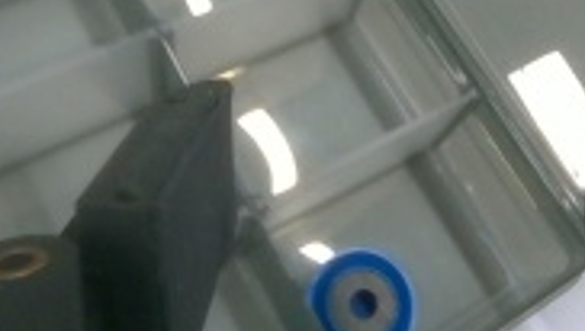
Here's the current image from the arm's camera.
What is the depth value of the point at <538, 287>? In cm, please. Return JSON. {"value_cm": 17.1}
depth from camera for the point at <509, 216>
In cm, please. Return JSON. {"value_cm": 20.2}
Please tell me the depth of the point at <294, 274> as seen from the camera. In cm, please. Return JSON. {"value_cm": 19.3}
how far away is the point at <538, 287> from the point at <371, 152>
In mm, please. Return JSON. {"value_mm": 53}
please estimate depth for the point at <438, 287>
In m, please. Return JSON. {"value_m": 0.197}
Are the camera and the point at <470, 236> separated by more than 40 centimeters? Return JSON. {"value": false}
